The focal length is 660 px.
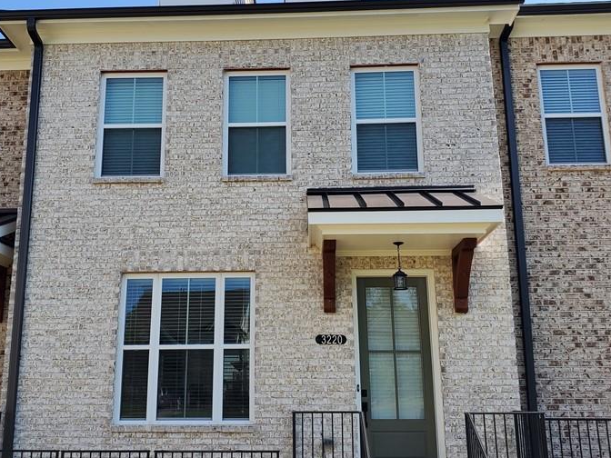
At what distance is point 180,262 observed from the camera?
8.68 metres

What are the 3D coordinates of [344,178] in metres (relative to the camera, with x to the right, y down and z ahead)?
(0.52, -0.69, 9.03)

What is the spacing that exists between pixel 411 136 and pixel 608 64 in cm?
325

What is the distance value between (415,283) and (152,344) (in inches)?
140

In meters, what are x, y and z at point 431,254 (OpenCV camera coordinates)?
(1.64, 0.34, 8.79)

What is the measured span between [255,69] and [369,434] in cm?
521

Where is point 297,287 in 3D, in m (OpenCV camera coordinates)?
(-0.11, 0.76, 8.60)

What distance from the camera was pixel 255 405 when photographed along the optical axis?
8274 millimetres

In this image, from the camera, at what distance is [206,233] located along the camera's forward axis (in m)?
8.79

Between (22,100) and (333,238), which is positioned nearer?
(333,238)

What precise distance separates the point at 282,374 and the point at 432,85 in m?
4.45

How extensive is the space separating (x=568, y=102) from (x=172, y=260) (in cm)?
619

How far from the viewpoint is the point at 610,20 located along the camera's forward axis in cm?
991

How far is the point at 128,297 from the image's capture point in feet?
28.6

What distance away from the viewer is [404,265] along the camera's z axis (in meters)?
8.77

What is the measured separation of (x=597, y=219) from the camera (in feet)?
31.0

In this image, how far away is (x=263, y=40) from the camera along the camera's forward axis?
9488 millimetres

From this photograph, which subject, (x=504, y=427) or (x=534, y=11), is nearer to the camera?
(x=504, y=427)

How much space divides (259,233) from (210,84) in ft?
7.64

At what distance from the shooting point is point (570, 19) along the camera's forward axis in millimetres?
9884
